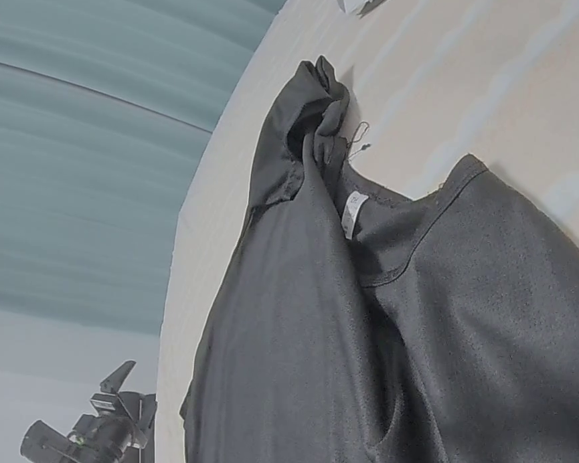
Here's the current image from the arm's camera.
nearer the camera? point <545, 184> or point <145, 382>
Answer: point <545, 184>
Range to point <293, 237>? Report lengths in centimetres.
Answer: 30.7
So how far away from us is point <232, 420> in this picture? Report lengths in centimetres.
Answer: 33.5
Range to point <168, 366>? Report lengths in centimetres.
Answer: 85.7
Point <498, 69> and point <181, 193>: which of them is farther from the lens?
Answer: point <181, 193>
Quick check: how far is point <498, 69> from point <181, 193>? Report lengths in centimetres.
Answer: 187.8
